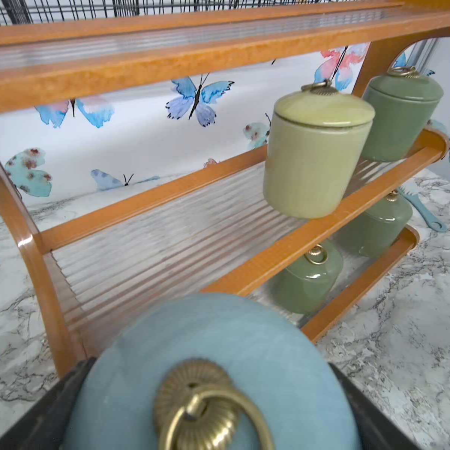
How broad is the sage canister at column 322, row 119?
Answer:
75 millimeters
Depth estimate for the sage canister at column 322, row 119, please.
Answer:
188 millimeters
